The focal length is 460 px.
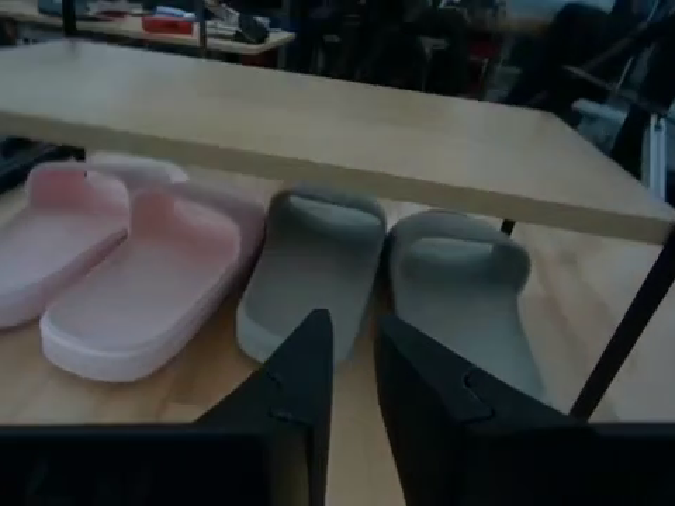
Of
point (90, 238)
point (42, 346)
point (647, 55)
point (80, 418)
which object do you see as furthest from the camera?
point (647, 55)

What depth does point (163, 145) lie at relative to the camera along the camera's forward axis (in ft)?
0.623

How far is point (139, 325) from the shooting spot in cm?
26.3

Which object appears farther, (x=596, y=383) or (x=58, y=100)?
(x=596, y=383)

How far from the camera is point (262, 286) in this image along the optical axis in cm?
33.1

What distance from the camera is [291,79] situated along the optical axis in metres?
0.339

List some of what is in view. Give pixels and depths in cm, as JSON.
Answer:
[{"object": "pink slides", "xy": [96, 256], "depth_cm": 32.5}]

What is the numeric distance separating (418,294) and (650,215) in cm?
18.2

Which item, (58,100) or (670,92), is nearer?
(58,100)

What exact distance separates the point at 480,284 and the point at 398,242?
0.237ft

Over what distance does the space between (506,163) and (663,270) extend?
83 mm

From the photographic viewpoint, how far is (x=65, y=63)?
0.933 feet

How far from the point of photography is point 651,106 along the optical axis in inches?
24.99

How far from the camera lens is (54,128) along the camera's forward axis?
0.623 feet

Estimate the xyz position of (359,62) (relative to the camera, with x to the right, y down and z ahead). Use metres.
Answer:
(0.023, -0.212, 0.509)

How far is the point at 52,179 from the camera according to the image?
0.360 metres

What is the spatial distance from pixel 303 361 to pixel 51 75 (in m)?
0.269

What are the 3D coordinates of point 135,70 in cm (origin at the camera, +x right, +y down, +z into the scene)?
(-13.2, -11.9, 29.0)
